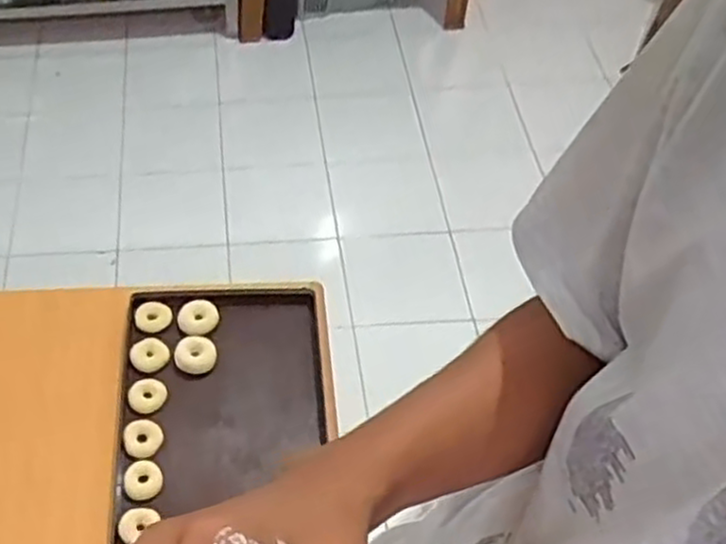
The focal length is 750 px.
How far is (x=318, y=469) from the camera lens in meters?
0.317

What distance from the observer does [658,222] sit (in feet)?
1.054

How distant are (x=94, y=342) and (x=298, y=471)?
680 millimetres

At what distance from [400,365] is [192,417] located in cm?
105.2

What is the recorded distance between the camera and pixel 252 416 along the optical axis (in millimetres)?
890

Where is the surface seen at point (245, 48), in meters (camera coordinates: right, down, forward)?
(-0.386, -0.670, 2.440)

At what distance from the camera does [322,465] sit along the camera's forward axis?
322mm

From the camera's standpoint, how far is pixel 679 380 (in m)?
0.288

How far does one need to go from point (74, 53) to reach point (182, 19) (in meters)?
0.363

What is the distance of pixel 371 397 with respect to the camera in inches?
71.88

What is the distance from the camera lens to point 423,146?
8.813 ft

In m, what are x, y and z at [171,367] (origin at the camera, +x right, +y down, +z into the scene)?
(-0.235, 0.117, 0.885)

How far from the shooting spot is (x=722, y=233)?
0.920 feet

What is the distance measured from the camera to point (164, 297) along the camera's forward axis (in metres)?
0.930

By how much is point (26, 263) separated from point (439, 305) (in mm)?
1043

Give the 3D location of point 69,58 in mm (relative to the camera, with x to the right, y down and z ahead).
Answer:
(-921, -656, 2338)

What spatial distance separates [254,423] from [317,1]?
1.968 m
